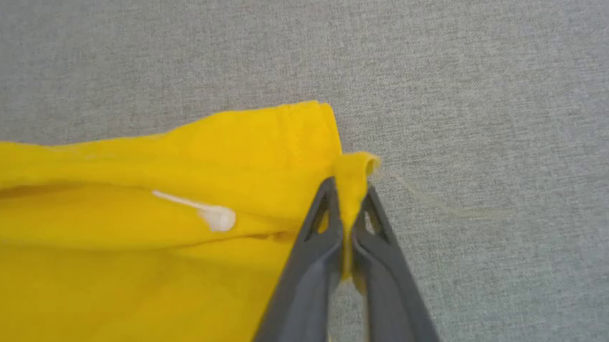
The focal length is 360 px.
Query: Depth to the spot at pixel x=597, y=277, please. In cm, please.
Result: About 12.1 centimeters
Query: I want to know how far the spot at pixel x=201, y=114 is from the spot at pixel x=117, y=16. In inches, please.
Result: About 3.0 inches
